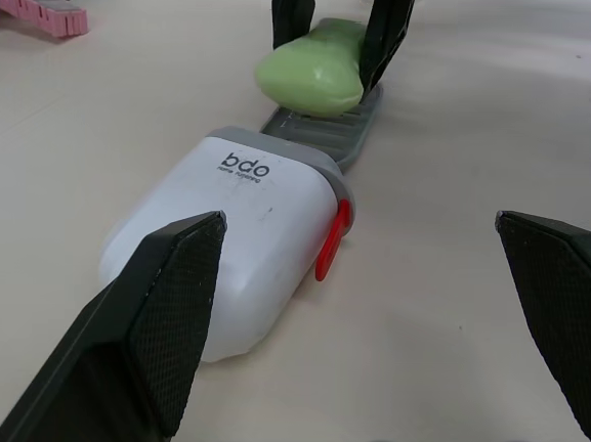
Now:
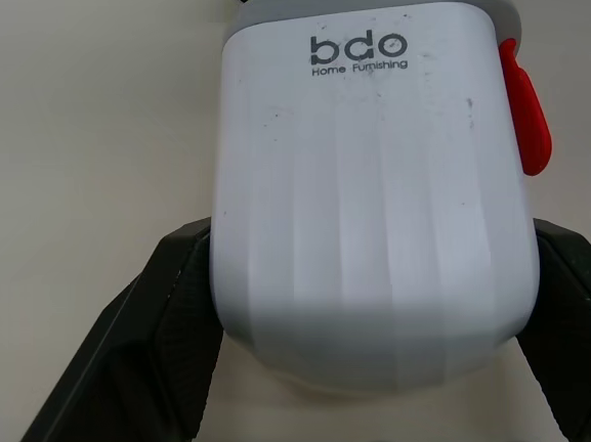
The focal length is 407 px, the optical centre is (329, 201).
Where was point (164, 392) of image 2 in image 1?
on the gripper
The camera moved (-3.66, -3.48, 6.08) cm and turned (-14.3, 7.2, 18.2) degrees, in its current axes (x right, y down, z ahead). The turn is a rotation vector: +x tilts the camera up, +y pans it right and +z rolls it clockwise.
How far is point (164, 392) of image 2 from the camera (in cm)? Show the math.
Match in image 1: it moves with the camera, so can't triangulate
Depth ~ 6.2 cm
